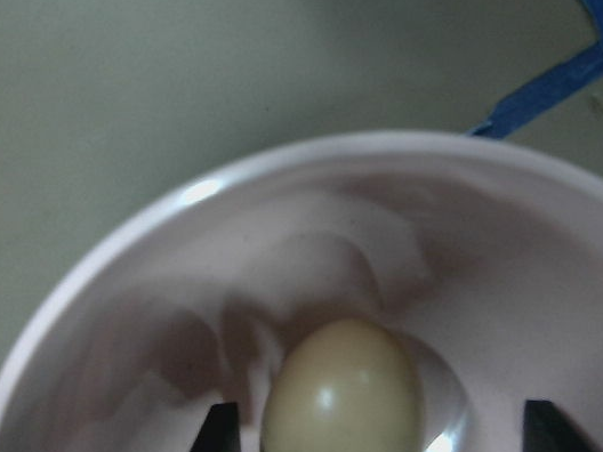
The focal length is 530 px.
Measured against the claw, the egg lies left.
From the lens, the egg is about 12.8 cm away.
